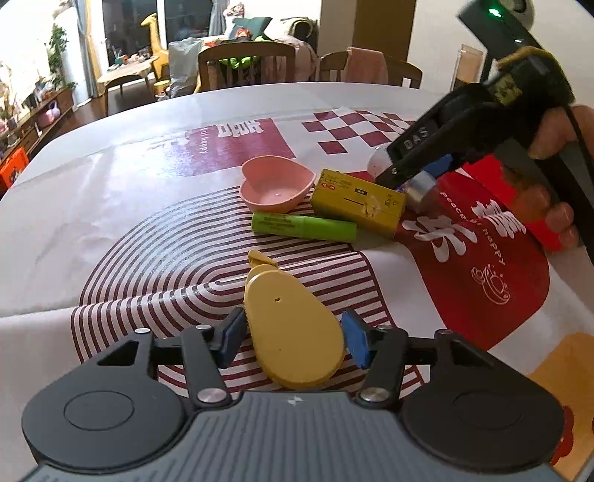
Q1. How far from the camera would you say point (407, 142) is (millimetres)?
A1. 167

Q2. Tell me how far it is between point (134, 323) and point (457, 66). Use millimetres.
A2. 753

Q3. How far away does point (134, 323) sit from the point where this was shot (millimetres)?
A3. 155

